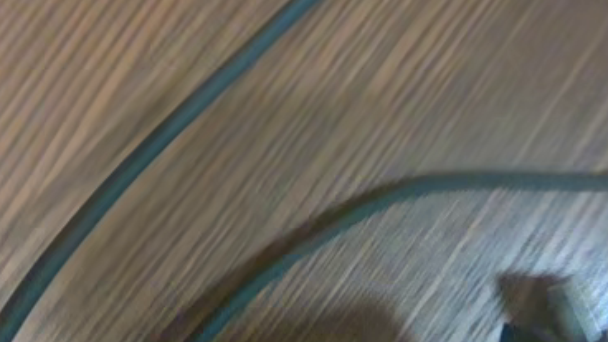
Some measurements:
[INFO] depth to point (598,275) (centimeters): 13
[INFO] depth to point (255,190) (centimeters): 12
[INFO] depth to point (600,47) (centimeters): 14
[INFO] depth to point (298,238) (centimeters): 12
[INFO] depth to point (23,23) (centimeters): 12
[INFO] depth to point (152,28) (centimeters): 12
